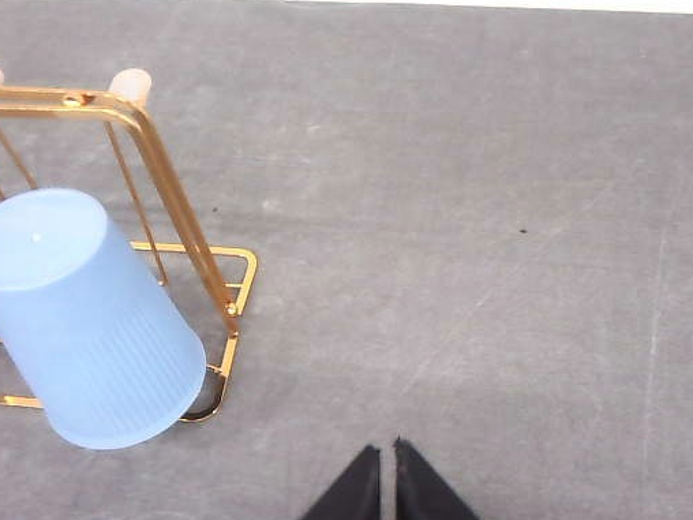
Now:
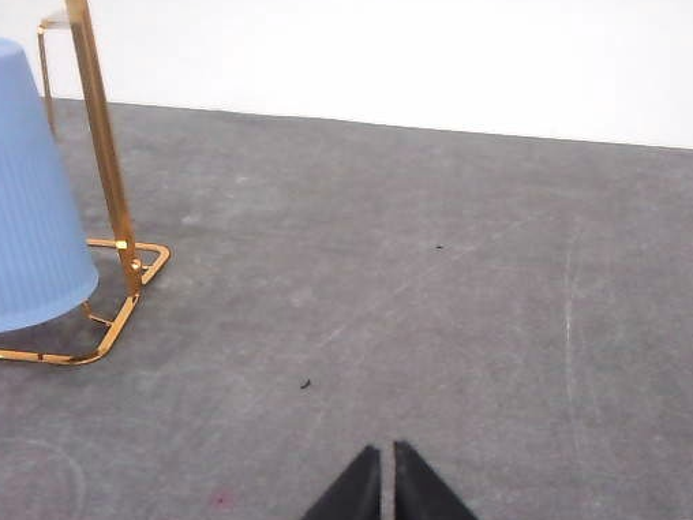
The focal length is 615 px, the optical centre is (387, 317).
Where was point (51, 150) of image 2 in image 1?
[150, 291]
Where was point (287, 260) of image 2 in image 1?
[368, 262]
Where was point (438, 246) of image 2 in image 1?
[523, 229]
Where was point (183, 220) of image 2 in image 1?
[263, 206]
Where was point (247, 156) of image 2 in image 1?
[315, 85]
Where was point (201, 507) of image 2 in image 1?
out of view
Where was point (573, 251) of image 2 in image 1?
[670, 229]
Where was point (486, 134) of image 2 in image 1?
[584, 12]
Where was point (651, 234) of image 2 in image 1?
out of view
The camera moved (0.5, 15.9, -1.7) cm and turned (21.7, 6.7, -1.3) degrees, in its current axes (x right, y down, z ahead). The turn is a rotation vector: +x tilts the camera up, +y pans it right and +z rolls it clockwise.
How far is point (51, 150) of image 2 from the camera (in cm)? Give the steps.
Same point in image 1: (150, 291)
Lens distortion: small
Corrected for the turn = (150, 291) rotated by (-21.7, -6.7, 1.3) degrees = (43, 531)
Shift in y = 531 - 150 = 381 px
Pixels from centre = 531 - 317 = 214 px
Depth = (focal length * move down - pixels from centre * move ahead) / shift = (615 * 15.9 - 214 * (-1.7)) / 381 = (9778.5 - (-363.8)) / 381 = 10142.3 / 381 = 26.6 cm
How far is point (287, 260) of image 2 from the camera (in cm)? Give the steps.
Same point in image 1: (368, 262)
Lens distortion: small
Corrected for the turn = (368, 262) rotated by (-21.7, -6.7, 1.3) degrees = (291, 500)
Shift in y = 500 - 260 = 240 px
Pixels from centre = 500 - 317 = 183 px
Depth = (focal length * move down - pixels from centre * move ahead) / shift = (615 * 15.9 - 183 * (-1.7)) / 240 = (9778.5 - (-311.1)) / 240 = 10089.6 / 240 = 42.0 cm
